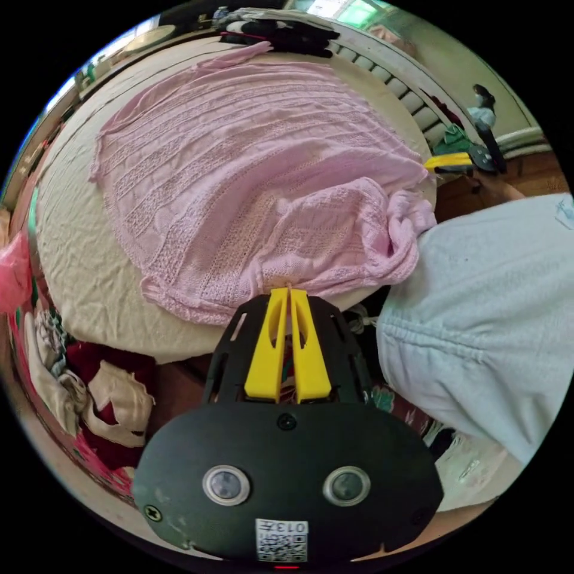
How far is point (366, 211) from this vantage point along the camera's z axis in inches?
6.67

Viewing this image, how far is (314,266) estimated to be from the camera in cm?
15.5

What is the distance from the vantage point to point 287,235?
0.149 metres

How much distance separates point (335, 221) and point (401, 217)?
0.111 meters

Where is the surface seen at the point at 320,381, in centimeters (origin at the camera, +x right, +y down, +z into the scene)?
(1.3, 3.9, 6.5)

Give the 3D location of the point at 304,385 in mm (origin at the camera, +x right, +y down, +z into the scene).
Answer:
(6, 39, 64)

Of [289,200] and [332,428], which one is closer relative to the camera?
[332,428]

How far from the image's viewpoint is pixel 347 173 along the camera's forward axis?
16.6 centimetres

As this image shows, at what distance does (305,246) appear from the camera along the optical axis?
15.4cm

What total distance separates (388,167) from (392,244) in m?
0.131

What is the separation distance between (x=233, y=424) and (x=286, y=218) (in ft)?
0.491

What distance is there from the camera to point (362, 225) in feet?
0.561

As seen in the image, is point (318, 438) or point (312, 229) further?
point (312, 229)

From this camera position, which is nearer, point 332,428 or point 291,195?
point 332,428

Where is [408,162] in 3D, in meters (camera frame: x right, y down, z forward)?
(0.206, -0.223, 0.199)

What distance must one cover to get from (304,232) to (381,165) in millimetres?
174

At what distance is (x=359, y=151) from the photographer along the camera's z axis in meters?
0.159

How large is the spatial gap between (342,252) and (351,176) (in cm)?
10.1

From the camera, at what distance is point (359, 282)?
169mm

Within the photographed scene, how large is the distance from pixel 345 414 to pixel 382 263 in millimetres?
158

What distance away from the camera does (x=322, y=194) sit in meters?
0.151
